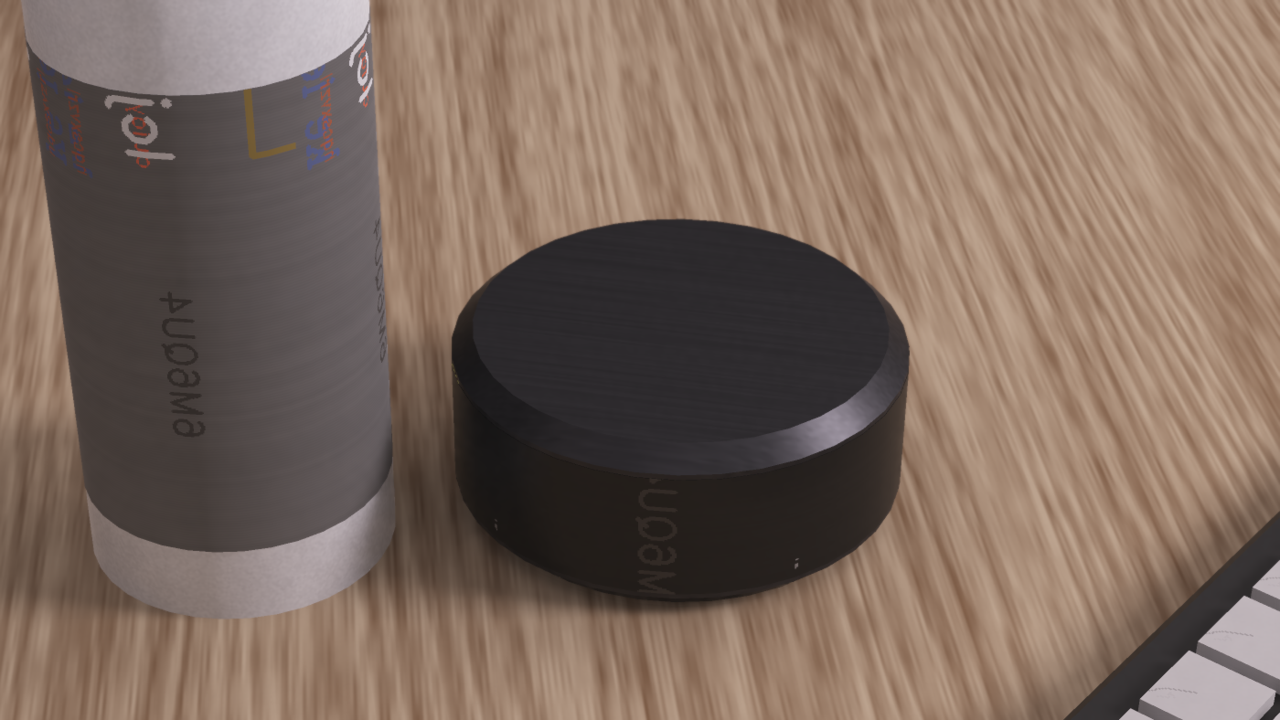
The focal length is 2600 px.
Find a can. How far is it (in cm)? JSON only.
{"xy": [678, 408], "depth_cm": 45.6}
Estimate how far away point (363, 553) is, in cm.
47.0
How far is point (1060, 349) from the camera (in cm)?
53.8
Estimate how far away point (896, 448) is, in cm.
47.7
